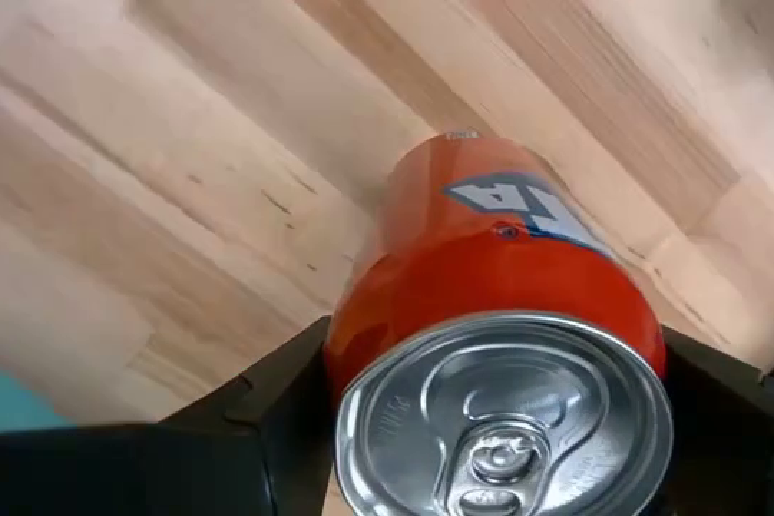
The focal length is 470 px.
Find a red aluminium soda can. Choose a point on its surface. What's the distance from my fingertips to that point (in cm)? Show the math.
Where the fingertips would meet: pixel (498, 337), depth: about 10.9 cm
Red aluminium soda can: pixel (493, 350), depth: about 7.3 cm
Forward = object depth - fingertip depth = 7.3 - 10.9 = -3.6 cm
Right of the fingertips: about -0.4 cm
Down from the fingertips: about -0.4 cm
Straight-line distance = sqrt(forward^2 + right^2 + down^2) = sqrt((-3.6)^2 + (-0.4)^2 + (-0.4)^2) = 3.6 cm
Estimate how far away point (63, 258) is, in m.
0.181
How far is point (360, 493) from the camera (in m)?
0.079
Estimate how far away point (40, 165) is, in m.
0.171
